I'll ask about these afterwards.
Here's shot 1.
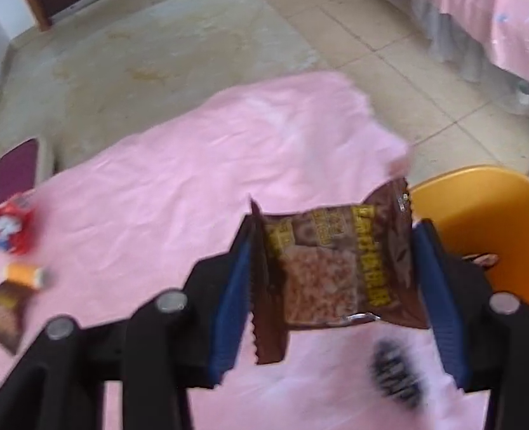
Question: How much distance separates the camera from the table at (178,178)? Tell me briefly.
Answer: Depth: 29.5 centimeters.

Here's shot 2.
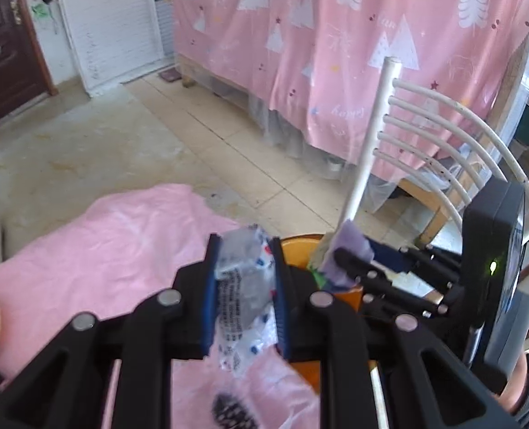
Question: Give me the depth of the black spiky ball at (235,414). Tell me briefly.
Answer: Looks like 16.7 centimeters.

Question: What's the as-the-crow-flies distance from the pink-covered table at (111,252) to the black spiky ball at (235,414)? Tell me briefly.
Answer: Best guess: 19.3 centimeters.

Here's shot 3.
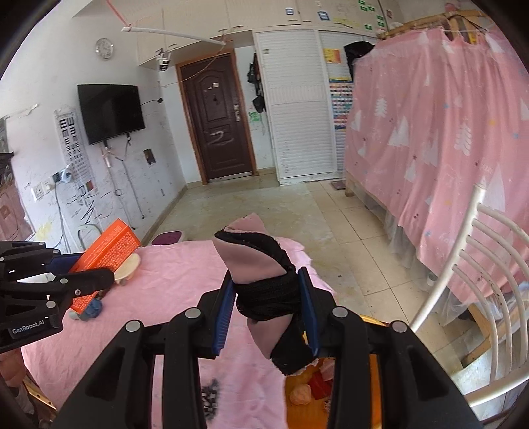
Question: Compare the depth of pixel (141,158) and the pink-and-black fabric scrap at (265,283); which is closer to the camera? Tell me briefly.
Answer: Going with the pink-and-black fabric scrap at (265,283).

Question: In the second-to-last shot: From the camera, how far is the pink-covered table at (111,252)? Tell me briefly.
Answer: Estimated at 25.5 centimeters.

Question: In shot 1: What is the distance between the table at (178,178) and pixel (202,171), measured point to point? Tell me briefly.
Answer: My estimate is 2.0 centimeters.

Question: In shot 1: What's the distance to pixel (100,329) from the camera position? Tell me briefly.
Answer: 8.5 centimeters, roughly.

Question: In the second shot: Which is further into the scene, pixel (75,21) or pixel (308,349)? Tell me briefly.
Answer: I'd go with pixel (75,21).

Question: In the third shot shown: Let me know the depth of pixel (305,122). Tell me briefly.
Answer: Its depth is about 215.1 centimeters.

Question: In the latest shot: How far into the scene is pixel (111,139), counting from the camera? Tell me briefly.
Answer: 132.6 centimeters.

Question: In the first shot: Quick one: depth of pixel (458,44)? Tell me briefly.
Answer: Maybe 117.0 centimeters.

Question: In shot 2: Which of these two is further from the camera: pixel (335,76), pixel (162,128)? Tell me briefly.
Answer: It's pixel (162,128).

